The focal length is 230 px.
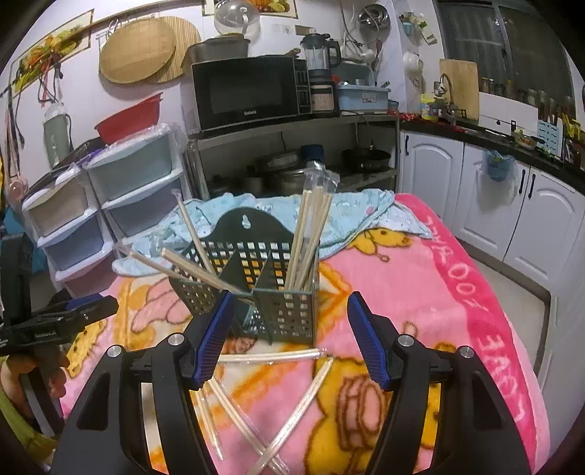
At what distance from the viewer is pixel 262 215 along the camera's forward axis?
0.847ft

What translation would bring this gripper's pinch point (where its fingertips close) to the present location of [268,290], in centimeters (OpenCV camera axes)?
(-2.3, 1.4, 9.1)

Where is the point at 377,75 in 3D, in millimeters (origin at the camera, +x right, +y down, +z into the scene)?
(663, -1261, 1283)

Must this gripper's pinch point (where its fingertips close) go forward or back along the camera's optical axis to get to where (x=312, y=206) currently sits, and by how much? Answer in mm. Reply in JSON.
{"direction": "forward", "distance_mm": 114}

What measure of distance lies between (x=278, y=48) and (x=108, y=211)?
118.7 cm

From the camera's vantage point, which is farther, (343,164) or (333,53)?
(343,164)

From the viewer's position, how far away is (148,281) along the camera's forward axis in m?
0.411

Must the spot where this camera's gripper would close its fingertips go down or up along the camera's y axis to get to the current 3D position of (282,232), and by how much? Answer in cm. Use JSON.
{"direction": "up", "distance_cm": 4.5}

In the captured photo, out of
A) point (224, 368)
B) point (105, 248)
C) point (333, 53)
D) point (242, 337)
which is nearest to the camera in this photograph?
point (224, 368)

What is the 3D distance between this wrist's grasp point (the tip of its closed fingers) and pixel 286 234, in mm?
142

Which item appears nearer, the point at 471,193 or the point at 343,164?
the point at 471,193

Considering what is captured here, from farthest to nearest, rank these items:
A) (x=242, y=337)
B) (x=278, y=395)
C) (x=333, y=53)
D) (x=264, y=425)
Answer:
1. (x=333, y=53)
2. (x=242, y=337)
3. (x=278, y=395)
4. (x=264, y=425)

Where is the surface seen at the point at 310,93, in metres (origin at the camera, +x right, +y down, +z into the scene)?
(0.084, -0.622, 0.808)

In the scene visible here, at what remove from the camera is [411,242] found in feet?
1.352

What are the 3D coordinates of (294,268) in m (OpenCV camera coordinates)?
(0.005, 0.033, 0.258)

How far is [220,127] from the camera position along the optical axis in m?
0.679

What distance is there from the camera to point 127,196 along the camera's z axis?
60.8cm

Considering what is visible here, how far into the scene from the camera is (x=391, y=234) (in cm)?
44.7

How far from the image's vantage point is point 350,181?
114.6cm

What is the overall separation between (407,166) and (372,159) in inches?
10.40

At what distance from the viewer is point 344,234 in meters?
0.444

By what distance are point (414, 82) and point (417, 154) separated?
703mm

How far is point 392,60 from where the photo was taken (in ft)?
3.652

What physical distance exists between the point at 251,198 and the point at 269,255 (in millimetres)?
299

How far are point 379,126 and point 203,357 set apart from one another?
1555 mm

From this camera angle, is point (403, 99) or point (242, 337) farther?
point (403, 99)

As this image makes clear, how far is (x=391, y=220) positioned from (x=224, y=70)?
70.8cm
